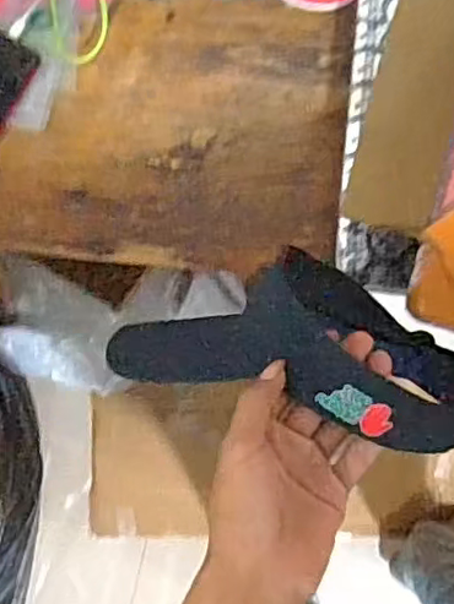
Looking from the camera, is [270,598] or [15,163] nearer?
[270,598]

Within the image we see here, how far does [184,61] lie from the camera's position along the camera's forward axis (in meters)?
0.666

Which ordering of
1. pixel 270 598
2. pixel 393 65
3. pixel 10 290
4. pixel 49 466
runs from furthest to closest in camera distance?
pixel 49 466, pixel 10 290, pixel 393 65, pixel 270 598

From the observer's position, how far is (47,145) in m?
0.652

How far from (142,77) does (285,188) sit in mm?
168

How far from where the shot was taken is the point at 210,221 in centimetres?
64.2

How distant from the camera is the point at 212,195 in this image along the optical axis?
2.126 feet

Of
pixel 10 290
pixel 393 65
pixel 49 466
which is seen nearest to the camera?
pixel 393 65

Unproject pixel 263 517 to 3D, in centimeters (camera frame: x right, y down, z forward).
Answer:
(1.8, 11.1, 37.8)

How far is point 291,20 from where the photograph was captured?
67.5cm

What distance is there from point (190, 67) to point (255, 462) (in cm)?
41.7

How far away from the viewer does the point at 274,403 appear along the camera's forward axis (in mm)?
419

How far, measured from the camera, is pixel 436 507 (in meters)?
1.298

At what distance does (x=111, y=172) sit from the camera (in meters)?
0.646

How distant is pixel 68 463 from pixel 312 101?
2.916ft

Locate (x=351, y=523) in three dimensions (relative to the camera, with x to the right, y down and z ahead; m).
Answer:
(0.222, 0.397, 1.318)

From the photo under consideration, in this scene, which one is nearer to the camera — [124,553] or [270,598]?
[270,598]

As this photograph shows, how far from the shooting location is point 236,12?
0.675 meters

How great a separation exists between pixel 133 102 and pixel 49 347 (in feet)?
2.217

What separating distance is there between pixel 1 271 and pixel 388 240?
2.523 ft

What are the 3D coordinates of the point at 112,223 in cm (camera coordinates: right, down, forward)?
(-10.3, -7.1, 64.2)

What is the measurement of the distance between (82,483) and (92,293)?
403 mm

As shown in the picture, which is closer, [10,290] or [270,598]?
[270,598]
